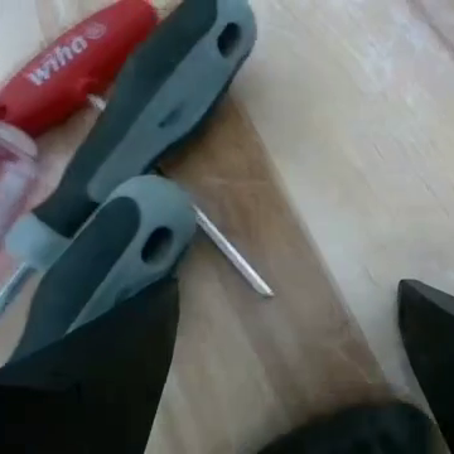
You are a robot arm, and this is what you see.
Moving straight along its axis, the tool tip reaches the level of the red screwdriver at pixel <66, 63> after 5.1cm.
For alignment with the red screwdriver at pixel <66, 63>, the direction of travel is left.
